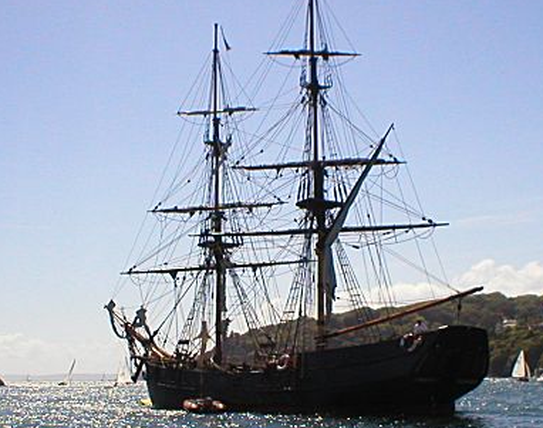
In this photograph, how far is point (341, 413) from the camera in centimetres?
5817

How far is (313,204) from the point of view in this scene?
67.7 m

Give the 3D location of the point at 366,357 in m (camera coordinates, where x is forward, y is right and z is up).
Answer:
(55.73, 5.35, -8.18)

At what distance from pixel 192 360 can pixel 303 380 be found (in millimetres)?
17608

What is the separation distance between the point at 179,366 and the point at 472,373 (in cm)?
2555

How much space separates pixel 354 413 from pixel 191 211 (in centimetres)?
2436

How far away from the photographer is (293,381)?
2360 inches

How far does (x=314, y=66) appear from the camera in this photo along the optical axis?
6978 cm

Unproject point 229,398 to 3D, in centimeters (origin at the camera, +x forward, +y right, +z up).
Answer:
(6666, -289, -1272)

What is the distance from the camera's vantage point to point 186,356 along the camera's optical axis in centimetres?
7638

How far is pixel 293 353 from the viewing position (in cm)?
6143

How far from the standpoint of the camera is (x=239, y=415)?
62080mm

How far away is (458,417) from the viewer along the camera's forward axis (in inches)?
2263

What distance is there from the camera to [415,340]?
54.1 metres

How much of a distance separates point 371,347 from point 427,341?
3294mm

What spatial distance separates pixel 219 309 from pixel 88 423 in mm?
13128

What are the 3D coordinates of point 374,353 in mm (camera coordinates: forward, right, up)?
(55330, 5792, -7878)
